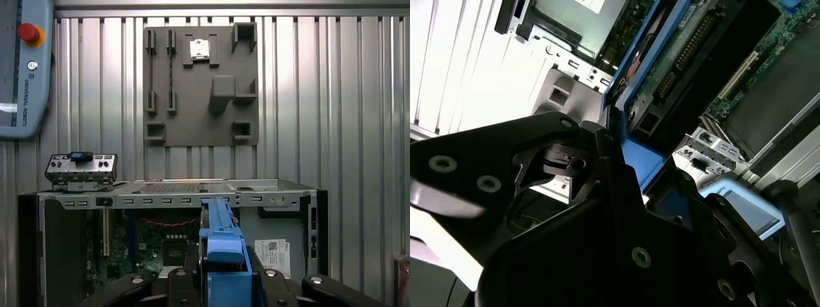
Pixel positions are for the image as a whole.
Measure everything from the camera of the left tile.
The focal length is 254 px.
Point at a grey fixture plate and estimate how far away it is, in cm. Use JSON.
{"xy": [202, 82], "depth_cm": 45.3}
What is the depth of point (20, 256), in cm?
28.7
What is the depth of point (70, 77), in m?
0.459
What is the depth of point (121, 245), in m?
0.443
